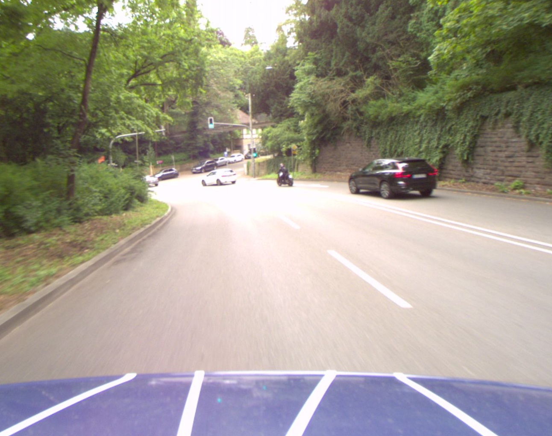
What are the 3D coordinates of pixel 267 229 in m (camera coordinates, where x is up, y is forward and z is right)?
(-0.29, 11.39, -0.36)

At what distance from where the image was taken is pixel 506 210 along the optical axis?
1363 centimetres

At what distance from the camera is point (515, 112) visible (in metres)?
16.0

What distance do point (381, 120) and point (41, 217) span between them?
839 inches

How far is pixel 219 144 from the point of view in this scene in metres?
72.2

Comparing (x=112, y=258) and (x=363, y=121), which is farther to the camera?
(x=363, y=121)

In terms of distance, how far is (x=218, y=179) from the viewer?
35.3 meters

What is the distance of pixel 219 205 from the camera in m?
20.0

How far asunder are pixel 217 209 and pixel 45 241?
407 inches

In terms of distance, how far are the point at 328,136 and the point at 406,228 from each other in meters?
20.6

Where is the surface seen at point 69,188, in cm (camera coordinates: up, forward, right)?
(79, 1007, -587)

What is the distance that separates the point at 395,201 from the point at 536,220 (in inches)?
202

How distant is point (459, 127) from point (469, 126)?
706 mm

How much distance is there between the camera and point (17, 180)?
872 centimetres

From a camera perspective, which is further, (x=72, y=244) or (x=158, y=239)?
(x=158, y=239)

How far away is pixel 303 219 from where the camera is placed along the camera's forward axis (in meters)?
13.2

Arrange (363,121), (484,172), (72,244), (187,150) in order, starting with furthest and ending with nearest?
(187,150)
(363,121)
(484,172)
(72,244)

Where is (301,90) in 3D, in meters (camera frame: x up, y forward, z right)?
(9.34, 28.43, 1.61)

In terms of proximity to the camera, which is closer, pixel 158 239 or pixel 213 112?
pixel 158 239

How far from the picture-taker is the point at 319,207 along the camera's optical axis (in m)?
16.2

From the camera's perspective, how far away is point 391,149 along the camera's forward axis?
24.6 m

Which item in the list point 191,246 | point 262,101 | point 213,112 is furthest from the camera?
point 213,112

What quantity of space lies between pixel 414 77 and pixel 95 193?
1903cm
